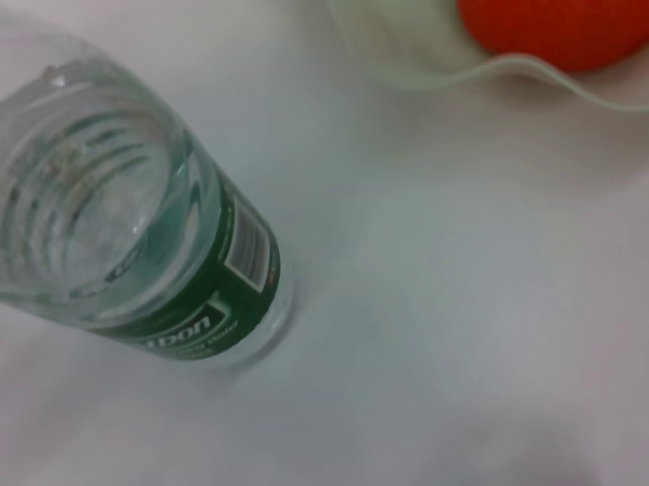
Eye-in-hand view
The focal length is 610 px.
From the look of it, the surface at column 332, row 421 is 8.2 inches from the camera.
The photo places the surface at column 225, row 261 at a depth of 6.2 inches.
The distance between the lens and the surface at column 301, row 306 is 8.9 inches.
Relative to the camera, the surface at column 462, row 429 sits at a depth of 7.9 inches.
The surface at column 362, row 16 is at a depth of 10.0 inches.
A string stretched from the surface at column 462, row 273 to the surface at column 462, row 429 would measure 2.1 inches.
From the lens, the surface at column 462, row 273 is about 8.6 inches away.
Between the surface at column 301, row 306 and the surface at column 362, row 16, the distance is 4.8 inches.
